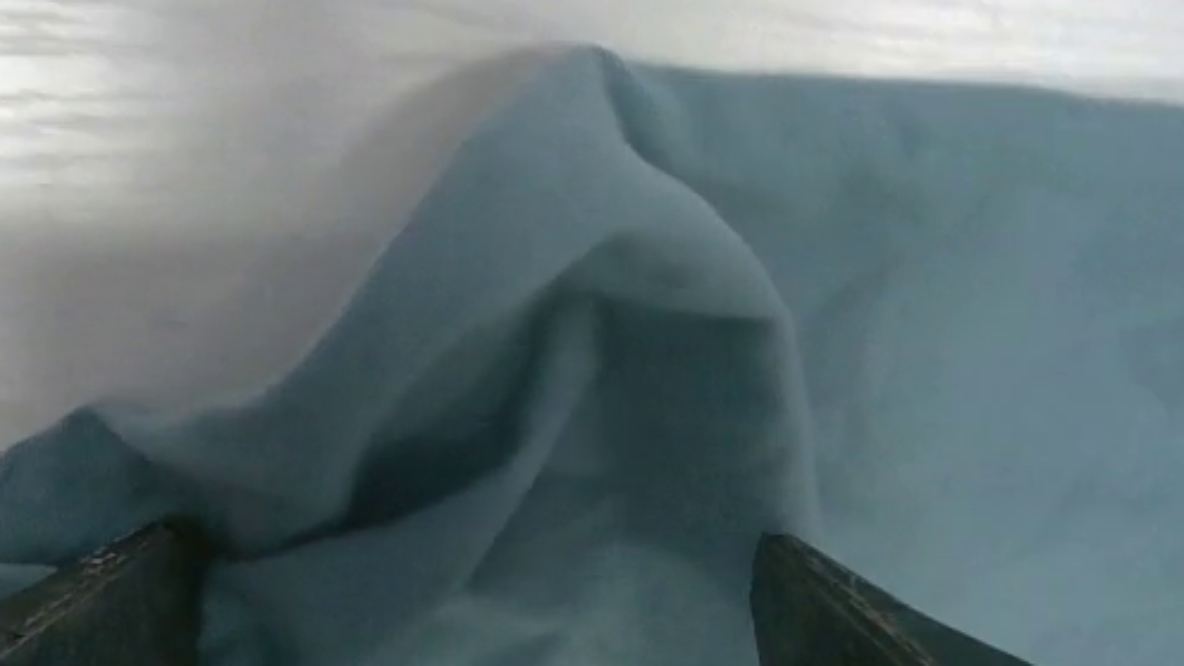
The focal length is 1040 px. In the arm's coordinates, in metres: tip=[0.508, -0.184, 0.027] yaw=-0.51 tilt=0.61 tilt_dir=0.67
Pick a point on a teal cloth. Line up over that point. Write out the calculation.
Teal cloth: pixel (624, 306)
Spot straight below the gripper: (463, 537)
Gap right in the picture: about 0.024 m
Gap up in the picture: about 0.034 m
Picture right, in the arm's axes = (cos(yaw), sin(yaw)) = (cos(-0.51), sin(-0.51)) = (0.873, -0.488)
Picture up, in the arm's axes = (-sin(yaw), cos(yaw)) = (0.488, 0.873)
Move = gap right * picture right + gap up * picture up = 0.024 * (0.873, -0.488) + 0.034 * (0.488, 0.873) = (0.038, 0.018) m
Target = tip + move = (0.508, -0.184) + (0.038, 0.018) = (0.546, -0.166) m
Length of the move = sqrt(0.038^2 + 0.018^2) = 0.042 m
Lined up before the move (within 0.02 m)? 0.042 >= 0.02, so no
